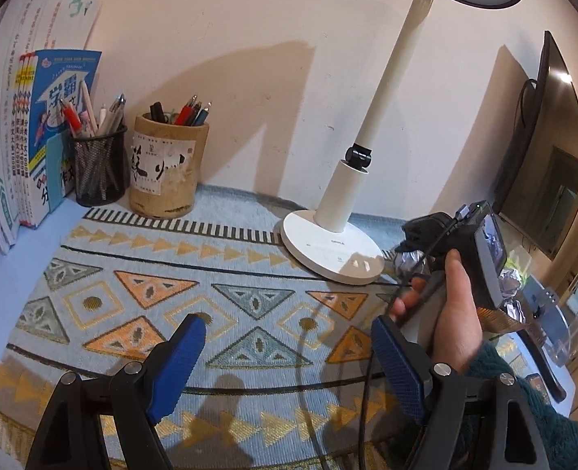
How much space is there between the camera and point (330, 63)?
0.289m

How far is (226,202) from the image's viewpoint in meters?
0.358

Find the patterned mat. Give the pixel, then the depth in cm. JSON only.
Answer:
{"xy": [215, 263], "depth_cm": 24.5}

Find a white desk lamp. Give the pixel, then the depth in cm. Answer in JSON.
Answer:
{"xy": [331, 243], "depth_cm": 32.5}

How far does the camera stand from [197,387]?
135mm

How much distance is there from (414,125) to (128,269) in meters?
0.455

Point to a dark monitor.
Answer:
(549,153)

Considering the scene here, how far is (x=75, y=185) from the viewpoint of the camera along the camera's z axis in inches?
10.16

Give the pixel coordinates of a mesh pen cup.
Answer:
(99, 165)

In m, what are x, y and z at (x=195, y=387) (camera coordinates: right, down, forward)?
(-0.062, 0.100, 0.135)

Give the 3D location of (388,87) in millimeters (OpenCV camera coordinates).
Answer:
(122, -184, 254)

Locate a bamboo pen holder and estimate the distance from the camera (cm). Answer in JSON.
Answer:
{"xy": [167, 165], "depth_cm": 24.1}

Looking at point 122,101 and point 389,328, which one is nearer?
point 389,328

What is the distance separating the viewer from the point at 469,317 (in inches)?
5.13

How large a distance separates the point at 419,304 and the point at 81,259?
0.307m

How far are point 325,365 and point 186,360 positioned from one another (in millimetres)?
134

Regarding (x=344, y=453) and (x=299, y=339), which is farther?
(x=299, y=339)

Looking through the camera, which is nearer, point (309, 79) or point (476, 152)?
point (309, 79)

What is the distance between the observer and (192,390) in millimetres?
132

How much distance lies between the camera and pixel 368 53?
28.3 cm

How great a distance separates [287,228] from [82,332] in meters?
0.256

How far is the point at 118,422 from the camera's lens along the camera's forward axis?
0.040m
